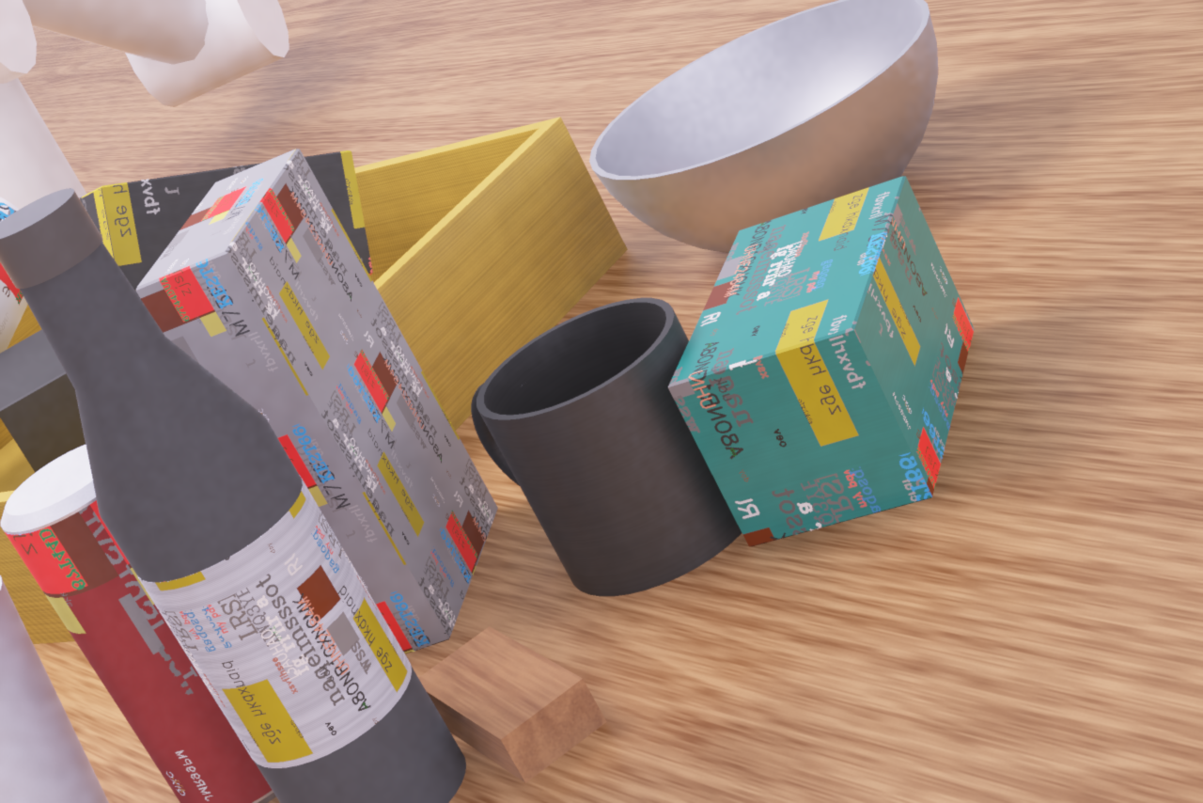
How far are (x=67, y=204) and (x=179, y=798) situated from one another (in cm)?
24.1

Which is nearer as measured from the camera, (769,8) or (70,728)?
(70,728)

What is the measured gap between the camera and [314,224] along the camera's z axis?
0.899 metres

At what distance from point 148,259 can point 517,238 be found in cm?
16.9

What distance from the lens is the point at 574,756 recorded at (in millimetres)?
773

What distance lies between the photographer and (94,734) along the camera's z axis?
0.960 m

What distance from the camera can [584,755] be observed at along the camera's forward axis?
77.1 centimetres

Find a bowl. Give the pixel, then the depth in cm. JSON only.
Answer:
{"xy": [767, 102], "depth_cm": 115.6}

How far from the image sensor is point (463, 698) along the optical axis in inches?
31.58

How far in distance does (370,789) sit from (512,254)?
1.291 feet

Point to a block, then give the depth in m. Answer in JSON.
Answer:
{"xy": [511, 703], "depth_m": 0.784}

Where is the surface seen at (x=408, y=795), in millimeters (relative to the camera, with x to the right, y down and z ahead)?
(-62, 127, 774)

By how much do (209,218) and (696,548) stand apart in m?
0.216

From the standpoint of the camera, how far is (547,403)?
2.936ft

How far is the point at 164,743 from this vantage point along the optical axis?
82.8 cm

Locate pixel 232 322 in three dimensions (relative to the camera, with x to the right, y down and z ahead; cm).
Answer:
(-12.9, -2.8, 83.8)

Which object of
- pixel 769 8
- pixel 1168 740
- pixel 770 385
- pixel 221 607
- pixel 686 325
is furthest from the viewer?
pixel 769 8

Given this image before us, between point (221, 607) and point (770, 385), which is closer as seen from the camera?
point (221, 607)

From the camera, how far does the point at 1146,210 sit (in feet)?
3.080
